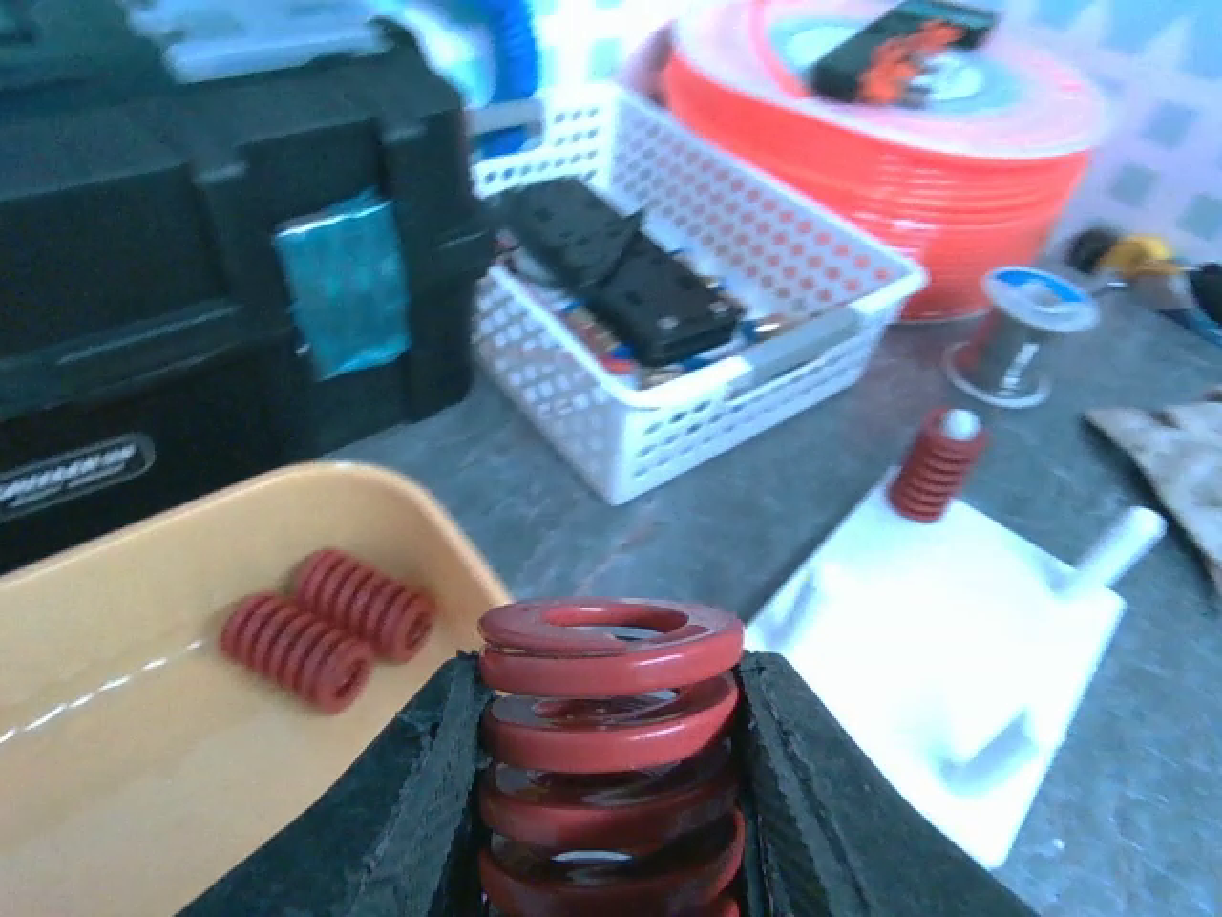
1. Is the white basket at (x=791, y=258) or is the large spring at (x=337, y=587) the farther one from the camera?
The farther one is the white basket.
